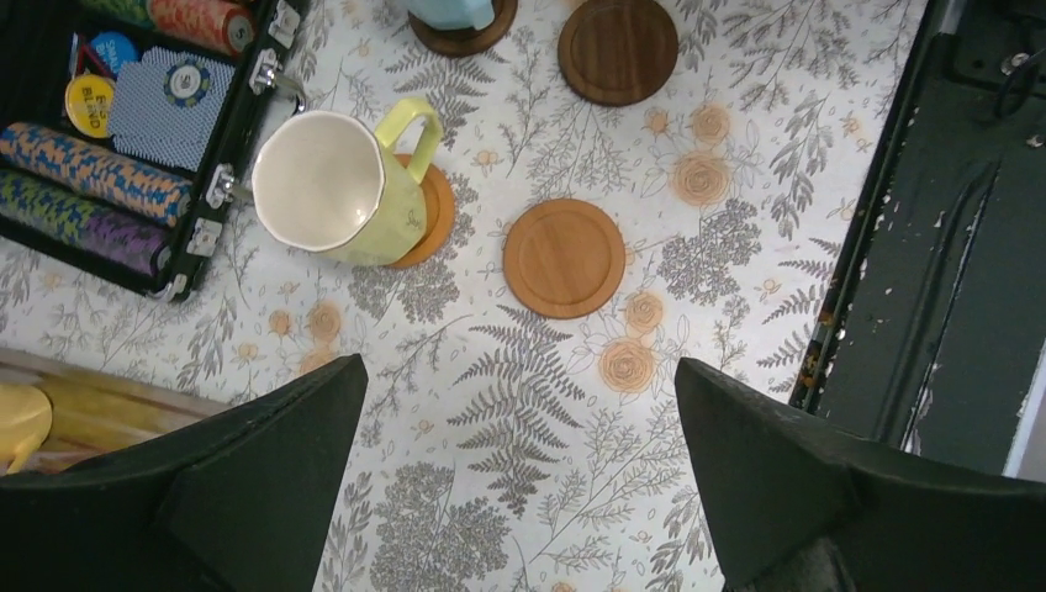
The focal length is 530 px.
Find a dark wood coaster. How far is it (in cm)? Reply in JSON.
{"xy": [619, 40], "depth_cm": 39.8}
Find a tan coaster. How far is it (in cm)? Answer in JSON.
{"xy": [564, 246], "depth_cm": 39.4}
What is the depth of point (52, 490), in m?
0.05
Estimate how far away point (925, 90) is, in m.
0.37
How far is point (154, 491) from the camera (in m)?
0.07
